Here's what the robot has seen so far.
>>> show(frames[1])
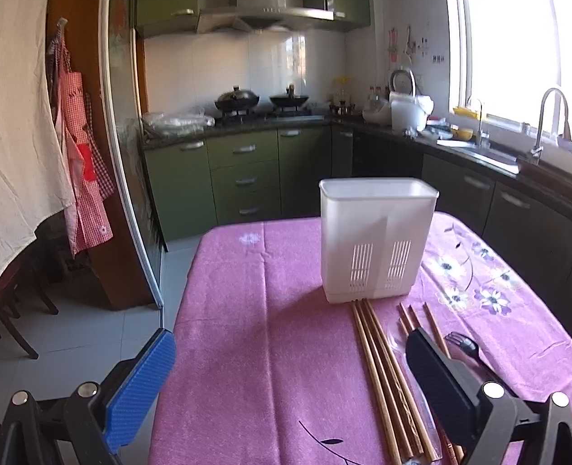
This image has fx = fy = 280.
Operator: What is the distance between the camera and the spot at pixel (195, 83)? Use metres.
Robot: 1.861 metres
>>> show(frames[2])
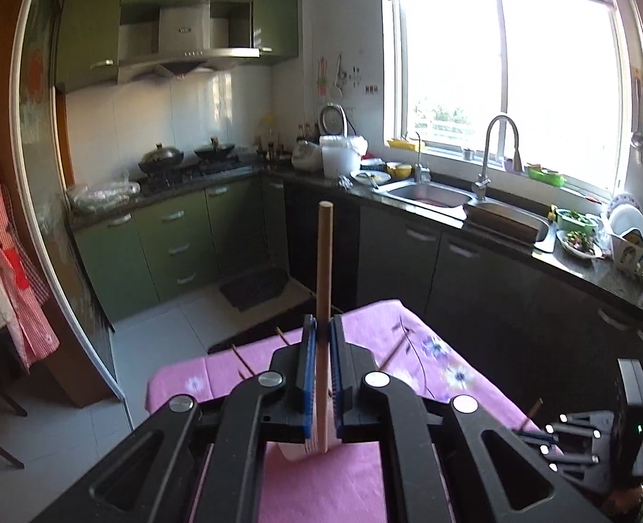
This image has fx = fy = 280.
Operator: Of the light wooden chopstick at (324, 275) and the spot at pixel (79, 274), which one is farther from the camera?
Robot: the spot at pixel (79, 274)
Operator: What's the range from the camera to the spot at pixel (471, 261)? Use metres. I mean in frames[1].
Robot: 0.436 metres
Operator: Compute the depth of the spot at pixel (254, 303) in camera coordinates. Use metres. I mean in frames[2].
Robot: 1.816 metres
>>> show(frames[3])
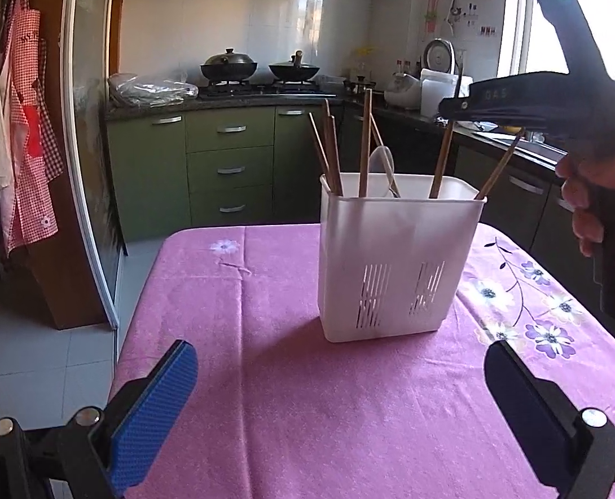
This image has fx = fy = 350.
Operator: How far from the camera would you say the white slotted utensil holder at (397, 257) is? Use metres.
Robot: 0.289 metres
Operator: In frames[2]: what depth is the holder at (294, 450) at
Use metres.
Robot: 0.320 metres
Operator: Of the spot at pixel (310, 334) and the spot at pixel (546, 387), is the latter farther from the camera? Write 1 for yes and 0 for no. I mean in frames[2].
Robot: 1
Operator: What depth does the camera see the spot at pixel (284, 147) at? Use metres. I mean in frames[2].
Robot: 2.190 metres
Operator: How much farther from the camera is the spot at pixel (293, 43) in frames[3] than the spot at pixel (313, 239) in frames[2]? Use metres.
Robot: 0.425 metres
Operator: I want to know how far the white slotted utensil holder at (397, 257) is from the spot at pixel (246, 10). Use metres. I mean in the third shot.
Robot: 2.177 metres
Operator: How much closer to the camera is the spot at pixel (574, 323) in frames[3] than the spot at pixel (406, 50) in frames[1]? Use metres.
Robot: 1.229 metres
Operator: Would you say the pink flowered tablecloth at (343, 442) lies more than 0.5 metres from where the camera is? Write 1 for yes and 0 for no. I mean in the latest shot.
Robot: 0
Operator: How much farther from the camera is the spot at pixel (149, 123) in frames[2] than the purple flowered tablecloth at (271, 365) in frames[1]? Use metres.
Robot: 1.289 metres
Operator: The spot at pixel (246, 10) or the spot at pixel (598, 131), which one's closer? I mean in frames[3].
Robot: the spot at pixel (598, 131)
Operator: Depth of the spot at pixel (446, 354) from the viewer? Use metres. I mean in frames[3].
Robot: 0.323 metres
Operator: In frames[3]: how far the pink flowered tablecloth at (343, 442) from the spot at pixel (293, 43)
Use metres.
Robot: 2.332 metres
